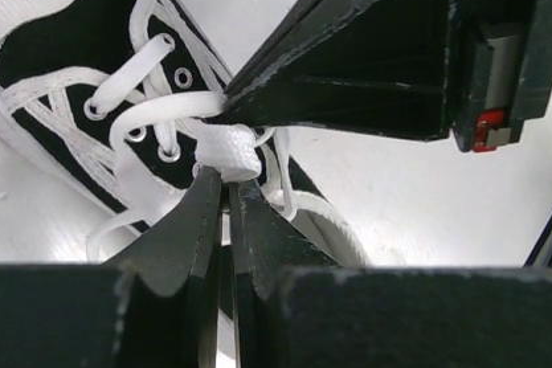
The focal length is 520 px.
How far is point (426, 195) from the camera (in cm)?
37.2
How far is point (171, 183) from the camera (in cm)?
19.1
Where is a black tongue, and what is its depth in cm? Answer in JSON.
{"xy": [85, 35], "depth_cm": 19.4}
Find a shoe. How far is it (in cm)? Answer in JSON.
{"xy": [49, 24], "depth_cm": 18.8}
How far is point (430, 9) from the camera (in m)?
0.155
